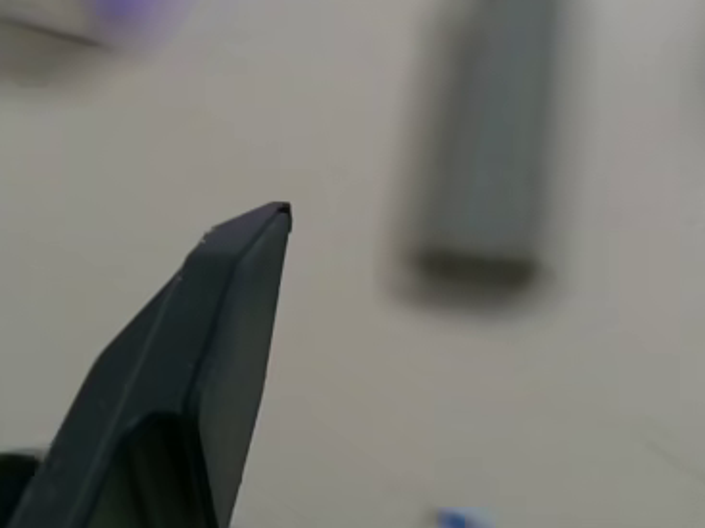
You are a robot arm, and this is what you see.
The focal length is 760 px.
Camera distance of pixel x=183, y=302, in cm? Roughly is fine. 9 cm
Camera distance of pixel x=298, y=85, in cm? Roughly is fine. 40 cm
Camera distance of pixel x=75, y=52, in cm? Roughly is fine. 43 cm
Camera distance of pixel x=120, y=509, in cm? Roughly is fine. 8 cm
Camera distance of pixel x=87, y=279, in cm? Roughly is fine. 37 cm
